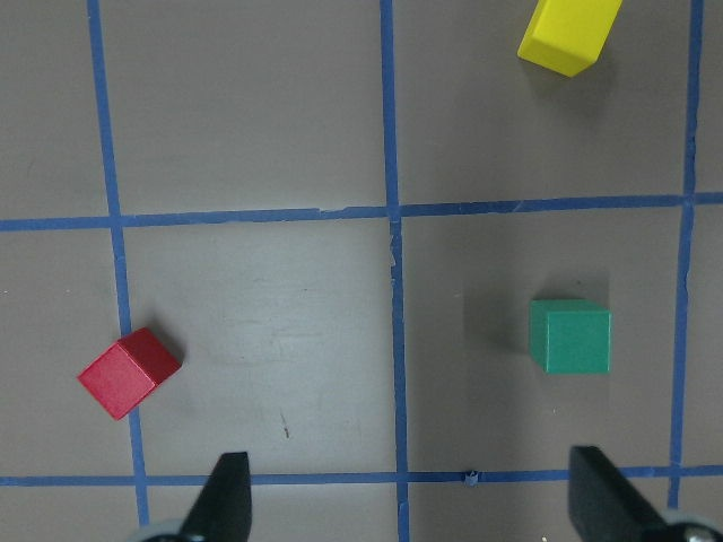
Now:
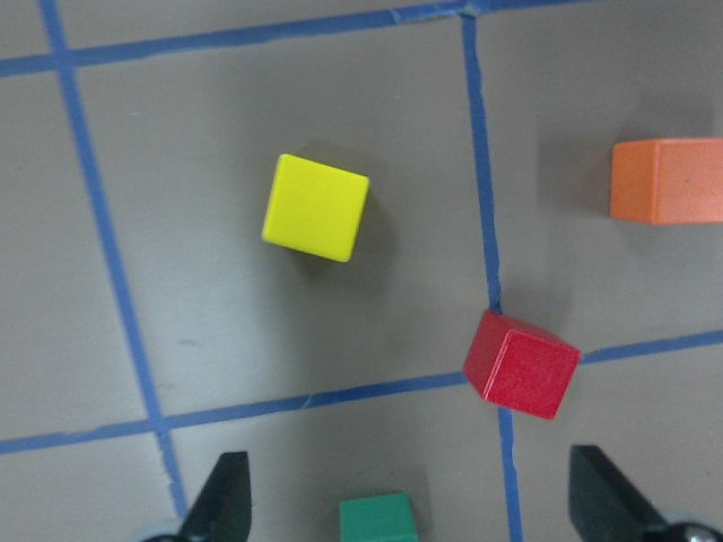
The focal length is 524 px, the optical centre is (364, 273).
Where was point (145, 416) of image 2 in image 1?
[384, 202]
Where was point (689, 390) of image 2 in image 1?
out of view
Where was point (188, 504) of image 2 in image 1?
[405, 285]
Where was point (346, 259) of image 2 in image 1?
[593, 59]
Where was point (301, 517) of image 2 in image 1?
[495, 310]
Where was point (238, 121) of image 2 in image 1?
out of view
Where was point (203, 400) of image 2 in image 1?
[434, 194]
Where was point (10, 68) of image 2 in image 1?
out of view
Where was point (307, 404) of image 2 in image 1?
[517, 209]
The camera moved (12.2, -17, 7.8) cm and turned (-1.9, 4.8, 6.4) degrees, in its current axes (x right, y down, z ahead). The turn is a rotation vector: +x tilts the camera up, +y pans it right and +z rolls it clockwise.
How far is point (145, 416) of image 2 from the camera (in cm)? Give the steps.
Match in image 1: (384, 202)
Lens distortion: small
Without the rotation = (384, 202) rotated by (1.9, -4.8, -6.4) degrees = (331, 185)
Shift in y = 185 - 416 = -231 px
Pixels from centre = 185 - 273 = -88 px
Depth = (focal length × move down - pixels from centre × move ahead) / shift = (524 × (-17) - (-88) × 7.8) / (-231) = (-8908 - (-686.4)) / (-231) = -8221.6 / (-231) = 35.6 cm
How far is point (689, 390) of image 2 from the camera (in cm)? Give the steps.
Match in image 1: out of view, so can't triangulate
Depth by eye ≈ 37.9 cm
